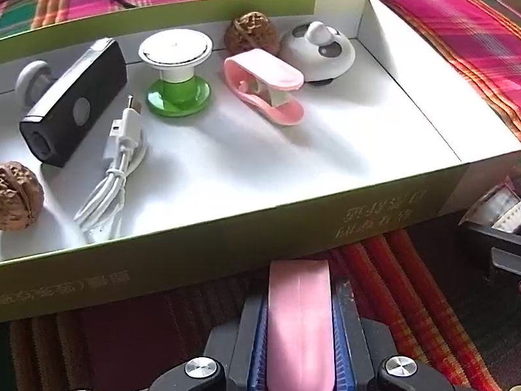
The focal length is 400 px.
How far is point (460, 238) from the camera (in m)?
0.14
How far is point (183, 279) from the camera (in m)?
0.12
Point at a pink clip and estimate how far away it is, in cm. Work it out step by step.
Pixel: (256, 75)
Edges: (251, 106), (283, 61)
Span in the image = √((283 − 251)² + (106 − 61)²) = 55 px
True span ≈ 2.6 cm
Depth = focal length × true span / span in the image = 400 × 2.6 / 55 = 18.9 cm
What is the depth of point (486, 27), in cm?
32.5
